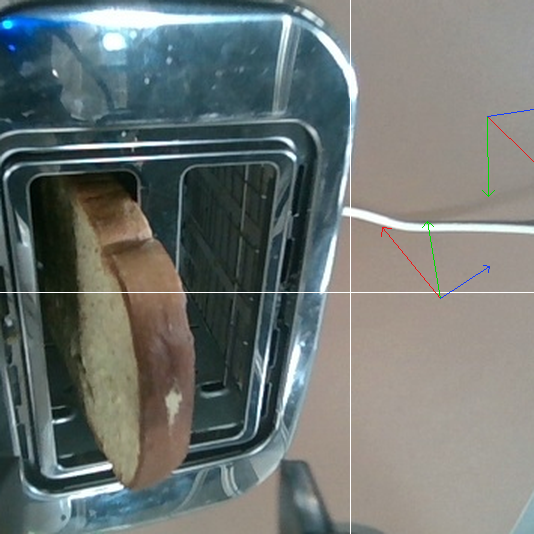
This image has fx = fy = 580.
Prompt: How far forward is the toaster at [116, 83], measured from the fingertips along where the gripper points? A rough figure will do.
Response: 3 cm

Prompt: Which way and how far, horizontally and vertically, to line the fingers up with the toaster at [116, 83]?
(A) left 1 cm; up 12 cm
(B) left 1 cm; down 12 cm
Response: A

